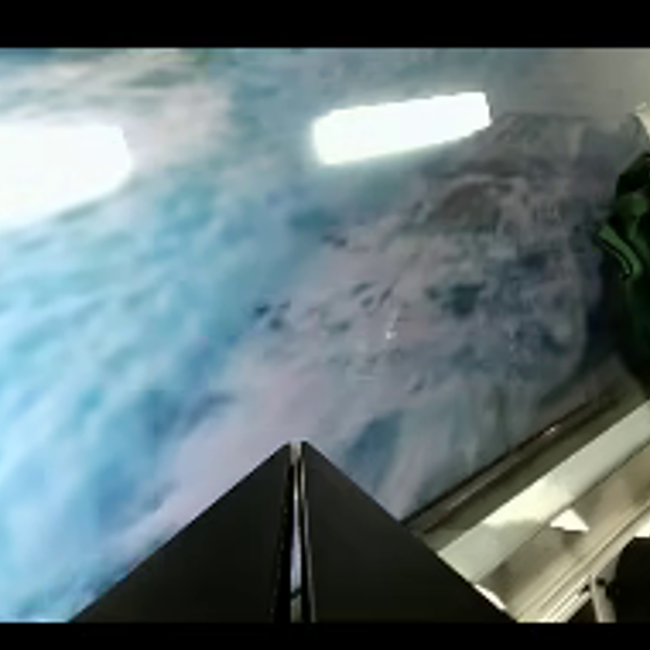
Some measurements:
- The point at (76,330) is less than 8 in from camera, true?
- No
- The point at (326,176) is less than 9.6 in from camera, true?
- No
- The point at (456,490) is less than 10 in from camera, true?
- No
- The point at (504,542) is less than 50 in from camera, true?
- Yes
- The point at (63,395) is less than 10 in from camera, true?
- No
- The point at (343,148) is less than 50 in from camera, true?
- Yes
